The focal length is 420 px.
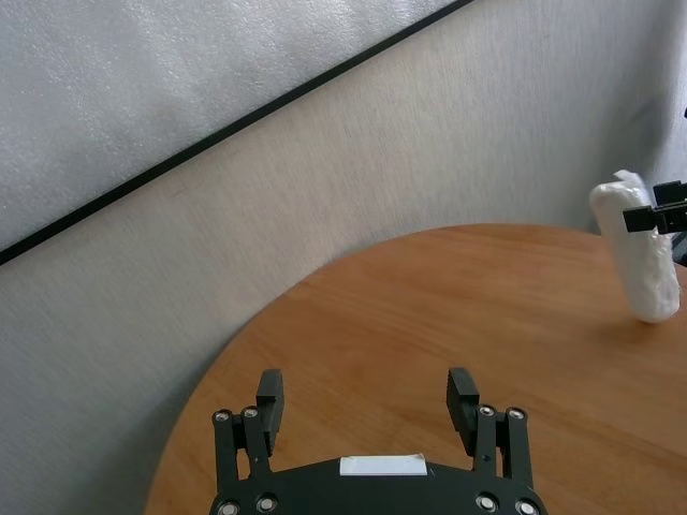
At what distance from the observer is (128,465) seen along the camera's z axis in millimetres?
583

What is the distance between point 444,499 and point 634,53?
44.01 inches

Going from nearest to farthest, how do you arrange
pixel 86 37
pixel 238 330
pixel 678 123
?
pixel 86 37, pixel 238 330, pixel 678 123

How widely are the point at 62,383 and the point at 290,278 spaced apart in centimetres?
31.0

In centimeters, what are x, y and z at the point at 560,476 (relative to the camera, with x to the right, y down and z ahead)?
(16.9, 16.3, 31.6)

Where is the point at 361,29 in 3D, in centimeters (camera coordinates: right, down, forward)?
(2.8, -28.7, 51.6)

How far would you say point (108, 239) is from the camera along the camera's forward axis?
470 millimetres

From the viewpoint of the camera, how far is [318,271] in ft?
2.072

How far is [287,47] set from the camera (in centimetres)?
47.7

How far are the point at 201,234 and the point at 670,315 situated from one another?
49.6 cm

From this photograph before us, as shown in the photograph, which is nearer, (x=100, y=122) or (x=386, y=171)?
(x=100, y=122)

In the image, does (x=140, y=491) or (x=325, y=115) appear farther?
(x=140, y=491)

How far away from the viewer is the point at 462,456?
1.160 feet

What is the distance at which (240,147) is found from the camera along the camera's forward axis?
51.4 cm

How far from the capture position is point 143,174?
0.438 metres

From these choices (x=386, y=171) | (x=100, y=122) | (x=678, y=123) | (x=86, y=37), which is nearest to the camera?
(x=86, y=37)

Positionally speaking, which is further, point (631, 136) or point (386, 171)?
point (631, 136)

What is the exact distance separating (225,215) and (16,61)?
247 millimetres

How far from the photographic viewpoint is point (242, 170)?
20.65 inches

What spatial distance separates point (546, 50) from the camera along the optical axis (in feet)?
2.433

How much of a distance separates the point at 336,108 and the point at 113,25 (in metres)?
0.272

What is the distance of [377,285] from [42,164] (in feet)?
1.282

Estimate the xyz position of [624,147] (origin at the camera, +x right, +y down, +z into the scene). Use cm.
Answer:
(68.8, -27.6, 100.5)
